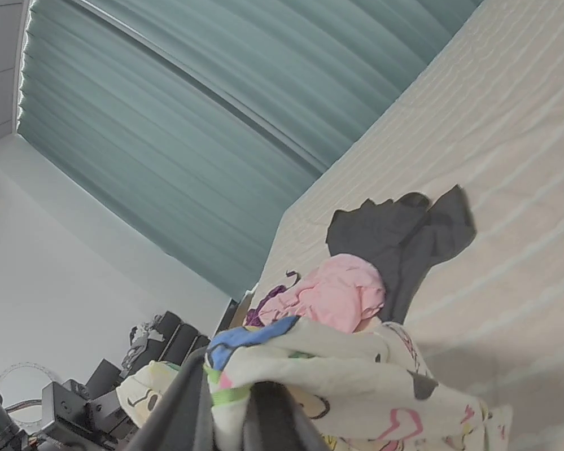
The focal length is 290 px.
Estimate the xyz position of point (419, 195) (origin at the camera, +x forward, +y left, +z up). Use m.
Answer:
(0.592, -0.286, 0.057)

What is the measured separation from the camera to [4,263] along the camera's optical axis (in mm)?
1815

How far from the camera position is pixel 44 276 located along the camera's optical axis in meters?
2.01

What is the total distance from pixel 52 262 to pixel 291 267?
91.60 inches

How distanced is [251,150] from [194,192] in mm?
607

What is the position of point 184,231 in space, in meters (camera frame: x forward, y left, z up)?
(2.394, 0.819, -0.055)

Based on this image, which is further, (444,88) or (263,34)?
(263,34)

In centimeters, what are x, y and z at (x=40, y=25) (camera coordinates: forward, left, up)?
(141.8, 177.4, 152.9)

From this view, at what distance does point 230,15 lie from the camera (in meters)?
1.33

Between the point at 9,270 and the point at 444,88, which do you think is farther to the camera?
the point at 9,270

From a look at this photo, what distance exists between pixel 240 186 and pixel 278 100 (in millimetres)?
677

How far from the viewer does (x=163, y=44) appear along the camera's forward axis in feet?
4.79

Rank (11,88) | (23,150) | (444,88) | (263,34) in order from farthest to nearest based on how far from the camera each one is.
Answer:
1. (23,150)
2. (11,88)
3. (263,34)
4. (444,88)

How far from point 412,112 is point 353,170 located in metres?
0.32

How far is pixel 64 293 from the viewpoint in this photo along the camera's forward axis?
81.64 inches

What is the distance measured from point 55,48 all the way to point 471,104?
2.56 metres

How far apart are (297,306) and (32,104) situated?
9.292 feet

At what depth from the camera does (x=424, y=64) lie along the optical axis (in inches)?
52.26

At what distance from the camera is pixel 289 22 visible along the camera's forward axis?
1324 mm

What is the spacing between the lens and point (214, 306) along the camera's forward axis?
8.502 feet

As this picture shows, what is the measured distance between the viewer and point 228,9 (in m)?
1.31

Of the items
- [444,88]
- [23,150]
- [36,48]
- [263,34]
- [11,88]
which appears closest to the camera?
[444,88]

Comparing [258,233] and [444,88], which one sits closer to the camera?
[444,88]
